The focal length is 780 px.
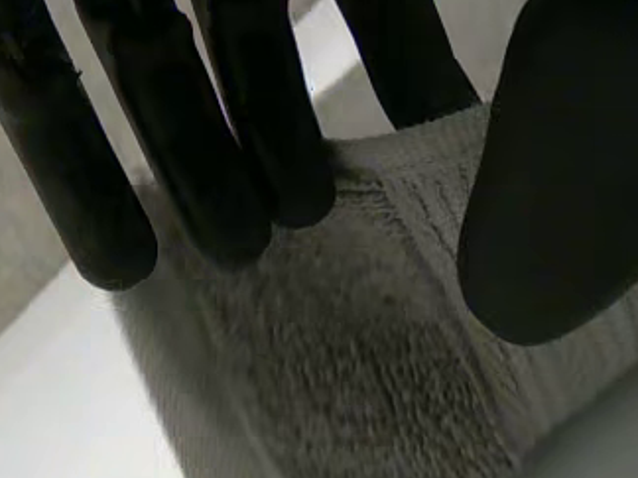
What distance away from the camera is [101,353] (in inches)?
18.75

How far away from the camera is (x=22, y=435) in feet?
1.55

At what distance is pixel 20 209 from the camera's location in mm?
695

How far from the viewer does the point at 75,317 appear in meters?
0.56

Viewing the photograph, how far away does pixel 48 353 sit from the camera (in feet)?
1.81

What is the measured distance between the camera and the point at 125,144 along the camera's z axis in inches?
28.22

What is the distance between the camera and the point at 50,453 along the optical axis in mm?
422

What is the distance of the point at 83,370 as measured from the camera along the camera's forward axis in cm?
47.5
